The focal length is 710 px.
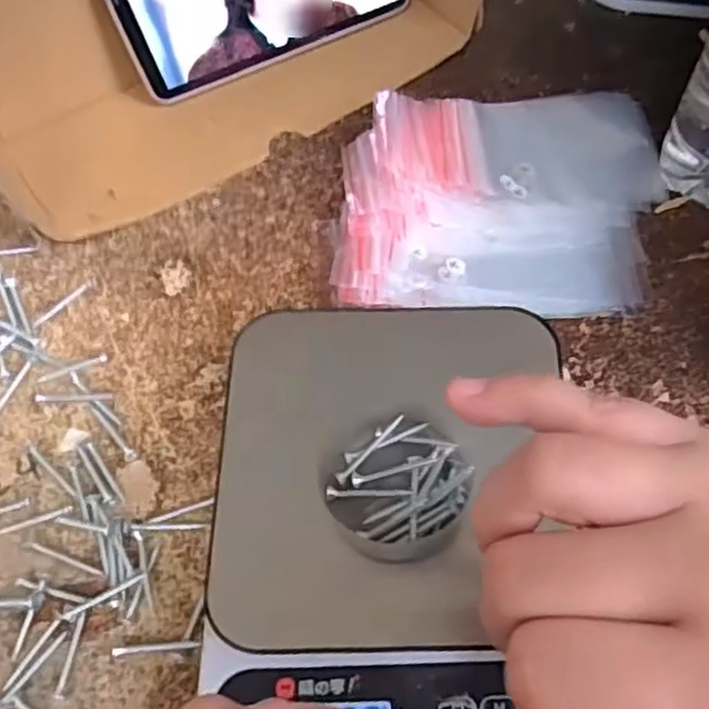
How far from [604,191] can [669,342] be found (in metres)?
0.089

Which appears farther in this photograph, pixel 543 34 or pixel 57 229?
pixel 543 34

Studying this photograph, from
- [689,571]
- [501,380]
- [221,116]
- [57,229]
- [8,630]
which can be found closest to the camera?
[689,571]

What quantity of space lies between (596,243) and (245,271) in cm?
17.8

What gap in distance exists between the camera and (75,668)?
0.291 meters

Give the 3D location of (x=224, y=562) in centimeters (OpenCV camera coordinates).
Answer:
(-4.6, 7.7, 27.0)

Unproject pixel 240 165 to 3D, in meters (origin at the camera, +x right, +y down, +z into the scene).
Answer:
(-0.059, -0.103, 0.400)

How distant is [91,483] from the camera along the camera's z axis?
322 millimetres

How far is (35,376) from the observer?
0.350 m

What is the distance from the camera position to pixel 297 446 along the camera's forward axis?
0.946 feet

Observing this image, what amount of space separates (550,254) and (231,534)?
0.666 feet

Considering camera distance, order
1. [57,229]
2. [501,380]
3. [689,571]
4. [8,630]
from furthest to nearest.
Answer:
[57,229]
[8,630]
[501,380]
[689,571]

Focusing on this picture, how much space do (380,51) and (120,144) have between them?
0.157m

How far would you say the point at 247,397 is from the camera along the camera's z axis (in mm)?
301

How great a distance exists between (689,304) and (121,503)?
0.925ft

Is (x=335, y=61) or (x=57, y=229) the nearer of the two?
(x=57, y=229)

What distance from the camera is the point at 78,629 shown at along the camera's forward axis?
11.66 inches

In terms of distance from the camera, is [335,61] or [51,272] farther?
[335,61]

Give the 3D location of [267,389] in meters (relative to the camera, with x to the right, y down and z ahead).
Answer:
(-0.034, 0.015, 0.303)

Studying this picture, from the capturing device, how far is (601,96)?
15.92 inches

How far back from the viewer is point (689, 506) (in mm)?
141

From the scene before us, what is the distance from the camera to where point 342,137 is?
1.327ft

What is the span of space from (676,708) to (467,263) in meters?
0.249
